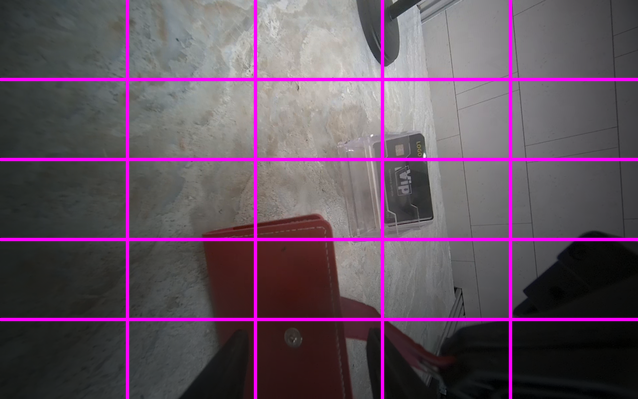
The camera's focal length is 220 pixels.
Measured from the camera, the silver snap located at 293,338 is 111 millimeters away.
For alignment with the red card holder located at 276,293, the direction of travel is left.
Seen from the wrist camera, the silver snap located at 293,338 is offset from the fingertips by 7 millimeters to the left.
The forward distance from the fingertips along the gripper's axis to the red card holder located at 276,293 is 22 millimeters.
